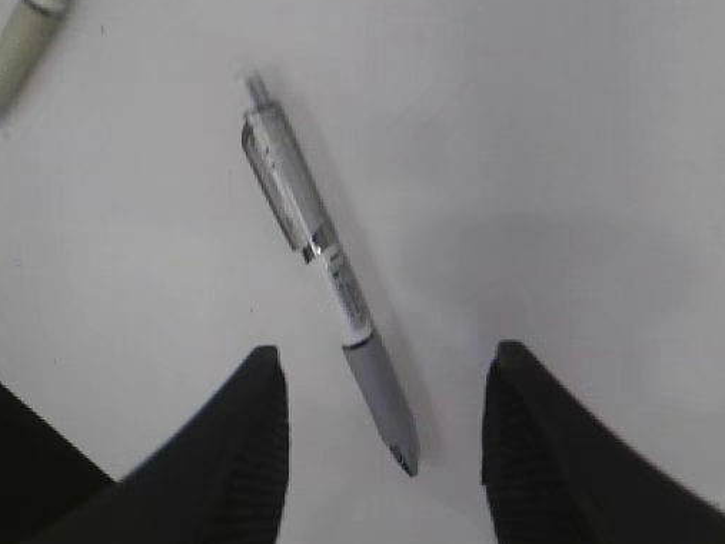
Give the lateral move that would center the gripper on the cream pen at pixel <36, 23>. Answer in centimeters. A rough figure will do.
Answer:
Approximately 11 centimeters left.
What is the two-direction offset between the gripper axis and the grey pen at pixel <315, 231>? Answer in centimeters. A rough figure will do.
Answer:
Shift 2 centimeters left and 3 centimeters down.
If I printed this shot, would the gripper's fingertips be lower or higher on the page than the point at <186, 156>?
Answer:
In the shot, the gripper's fingertips appear lower than the point at <186, 156>.
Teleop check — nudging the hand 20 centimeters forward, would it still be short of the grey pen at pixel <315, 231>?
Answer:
no
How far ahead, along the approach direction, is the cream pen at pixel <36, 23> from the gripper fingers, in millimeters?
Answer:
Around 133 millimeters to go.
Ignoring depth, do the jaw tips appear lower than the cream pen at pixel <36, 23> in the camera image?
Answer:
Yes.
